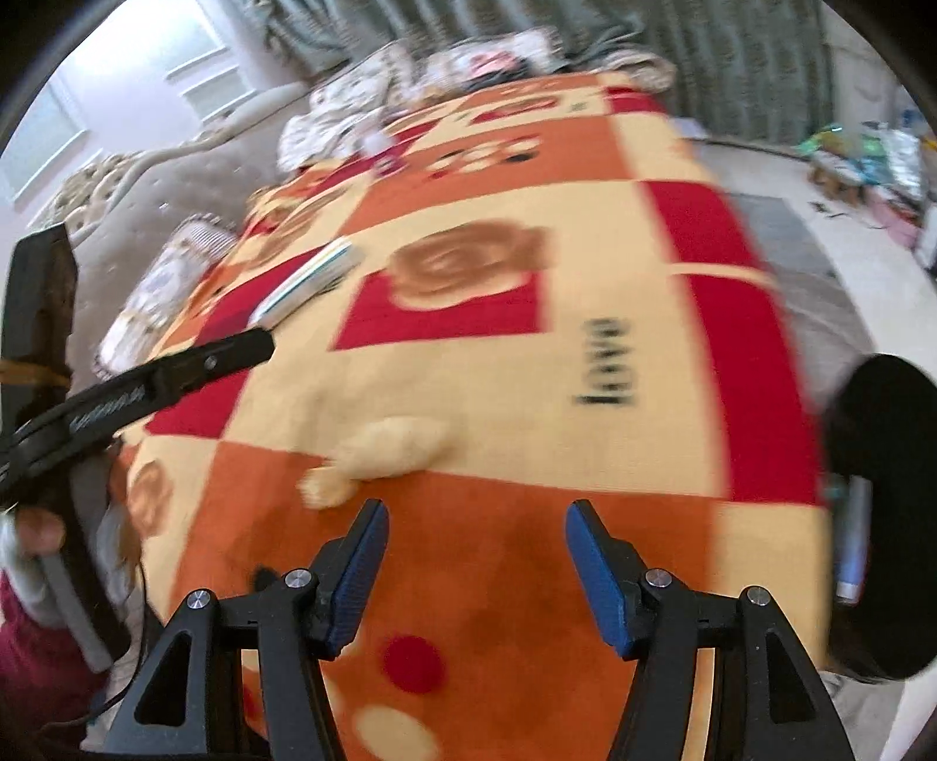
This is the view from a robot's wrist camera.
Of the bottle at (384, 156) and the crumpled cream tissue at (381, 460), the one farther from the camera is the bottle.
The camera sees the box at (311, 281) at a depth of 30.3 centimetres.
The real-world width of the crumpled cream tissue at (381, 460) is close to 2.8 centimetres.
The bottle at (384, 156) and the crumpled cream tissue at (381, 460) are 47.4 centimetres apart.
